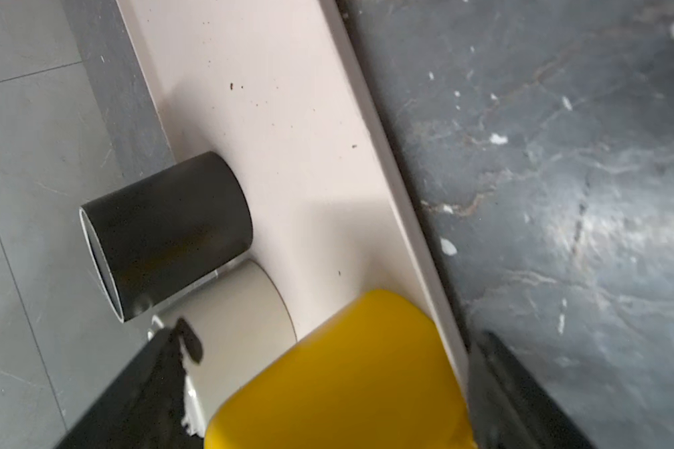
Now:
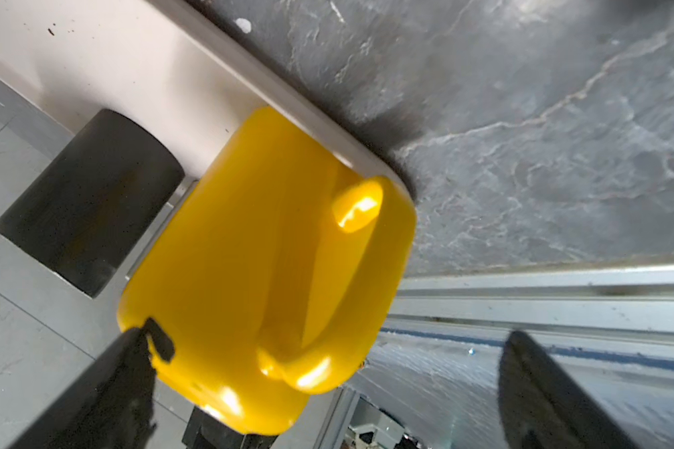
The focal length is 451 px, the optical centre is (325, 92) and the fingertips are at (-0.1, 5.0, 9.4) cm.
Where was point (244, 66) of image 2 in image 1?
[429, 273]
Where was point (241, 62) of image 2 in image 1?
[428, 268]
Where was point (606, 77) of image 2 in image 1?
out of view
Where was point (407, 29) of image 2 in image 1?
[625, 390]
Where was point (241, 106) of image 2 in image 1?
[376, 279]
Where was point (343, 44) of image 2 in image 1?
[542, 340]
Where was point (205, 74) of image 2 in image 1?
[368, 235]
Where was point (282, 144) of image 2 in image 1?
[415, 356]
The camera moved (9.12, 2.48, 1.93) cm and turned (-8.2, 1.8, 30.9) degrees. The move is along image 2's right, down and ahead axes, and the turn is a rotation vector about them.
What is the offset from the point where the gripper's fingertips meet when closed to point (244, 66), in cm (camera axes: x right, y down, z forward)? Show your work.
Match in image 1: (429, 273)
Lens distortion: small
Corrected for the turn = (429, 273) rotated by (8.2, -1.8, -30.9) degrees = (469, 133)
Parallax in x = 469 - 244 = 225 px
Pixels from centre = 469 - 325 = 144 px
Depth = (focal length * move right - pixels from centre * move ahead) / parallax = (451 * 9.12 - 144 * 1.93) / 225 = (4113.12 - 277.92) / 225 = 3835.2 / 225 = 17.0 cm
Right of the camera = (x - centre x) * depth / focal length = (244 - 325) * 17.0 / 451 = -3.1 cm
Down from the camera = (y - centre y) * depth / focal length = (66 - 92) * 17.0 / 451 = -1.0 cm
Offset = (right, down, depth) - fingertips = (-3.1, -1.0, 17.0) - (-0.1, 5.0, 9.4) = (-3.0, -6.0, 7.6) cm
Would the fingertips close on that exact spot? no
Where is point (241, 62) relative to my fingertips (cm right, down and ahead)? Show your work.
Match in image 1: (428, 268)
Lens distortion: small
Corrected for the turn = (428, 268) rotated by (8.2, -1.8, -30.9) degrees = (466, 129)
Parallax in x = 466 - 241 = 225 px
Pixels from centre = 466 - 325 = 141 px
Depth = (focal length * move right - pixels from centre * move ahead) / parallax = (451 * 9.12 - 141 * 1.93) / 225 = (4113.12 - 272.13) / 225 = 3840.99 / 225 = 17.1 cm
Right of the camera = (x - centre x) * depth / focal length = (241 - 325) * 17.1 / 451 = -3.2 cm
Down from the camera = (y - centre y) * depth / focal length = (62 - 92) * 17.1 / 451 = -1.1 cm
Offset = (right, down, depth) - fingertips = (-3.2, -1.1, 17.1) - (-0.1, 5.0, 9.4) = (-3.1, -6.1, 7.7) cm
Would the fingertips close on that exact spot? no
